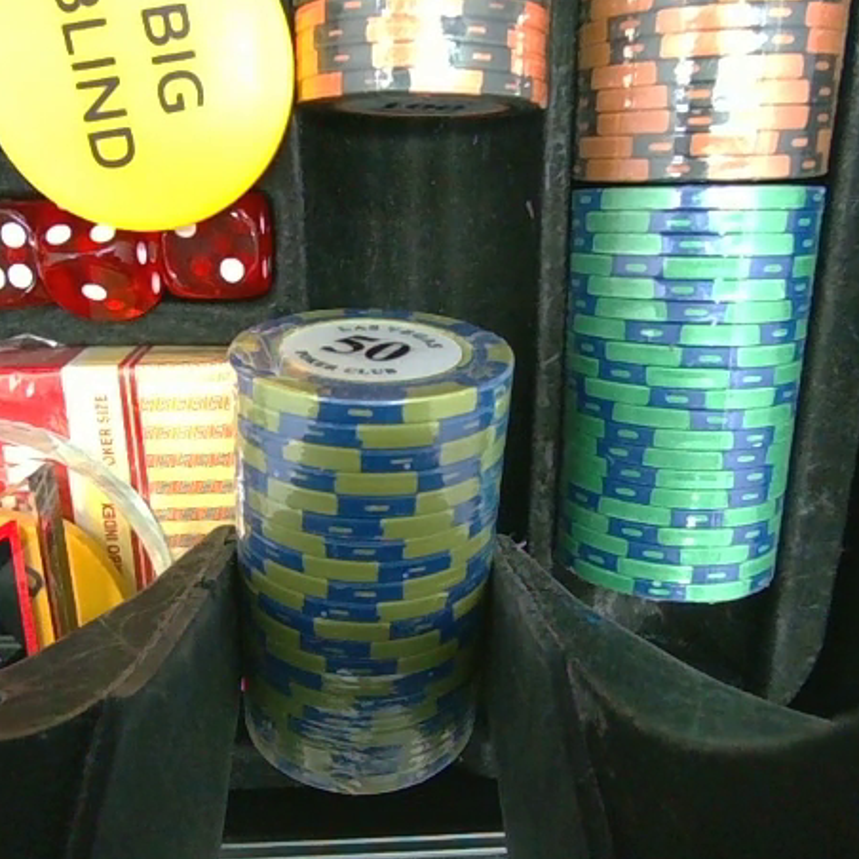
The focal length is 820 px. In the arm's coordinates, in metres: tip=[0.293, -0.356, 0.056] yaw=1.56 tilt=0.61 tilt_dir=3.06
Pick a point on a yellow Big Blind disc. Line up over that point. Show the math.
Yellow Big Blind disc: at (135, 80)
Spot straight below the gripper: (361, 552)
Offset right in the picture ≈ -0.035 m
Offset up in the picture ≈ 0.079 m
Picture right, in the arm's axes = (cos(yaw), sin(yaw)) = (cos(1.56), sin(1.56)) = (0.011, 1.000)
Picture up, in the arm's axes = (-sin(yaw), cos(yaw)) = (-1.000, 0.011)
Move = offset right × picture right + offset up × picture up = -0.035 × (0.011, 1.000) + 0.079 × (-1.000, 0.011) = (-0.079, -0.034) m
Goal = tip + move = (0.293, -0.356) + (-0.079, -0.034) = (0.214, -0.390) m
Distance to move = √((-0.079)² + (-0.034)²) = 0.086 m
Lined up already (within 0.02 m)? 0.086 ≥ 0.02, so no
